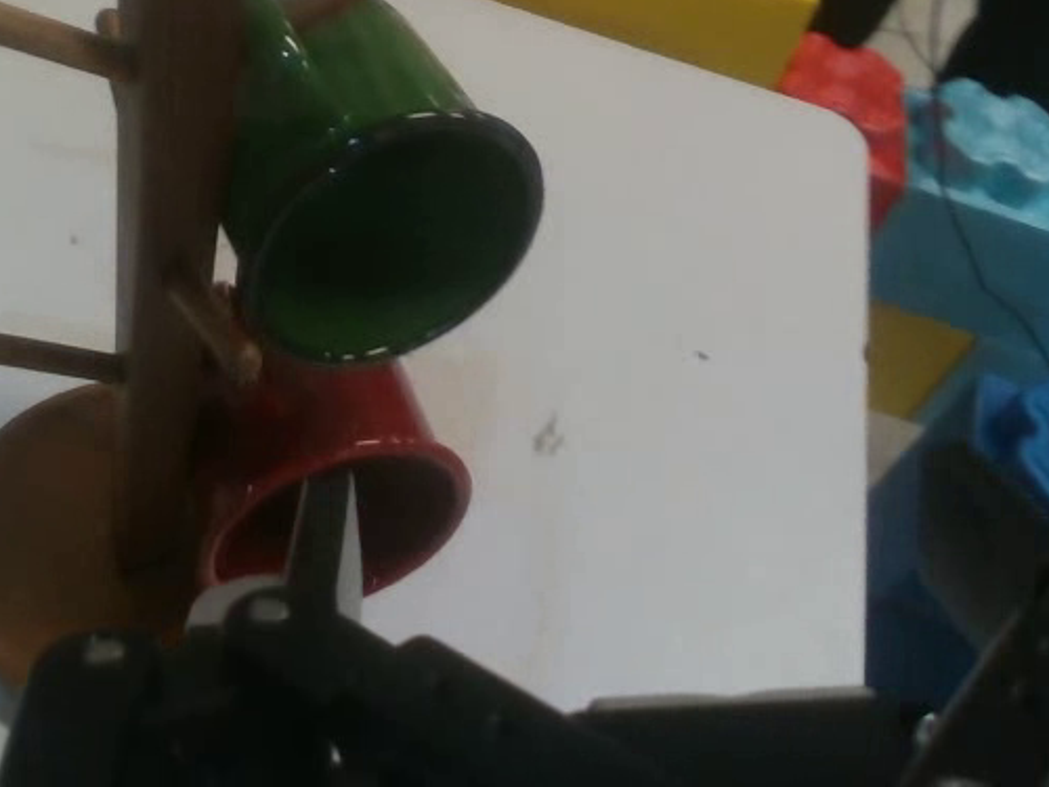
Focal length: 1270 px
Question: the green mug near (384,200), width
Answer: 8.5 centimetres

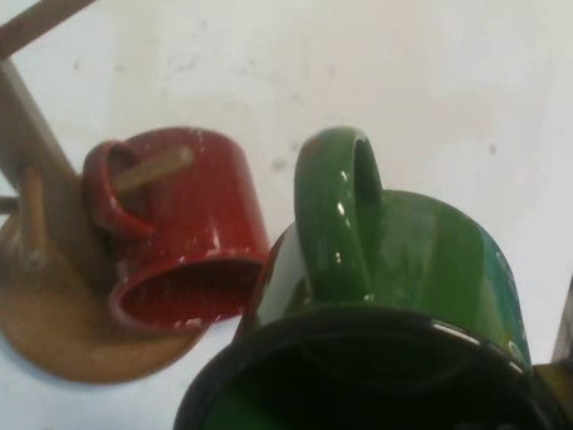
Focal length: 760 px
Question: the red mug near (186,233), width
Answer: 8.1 centimetres

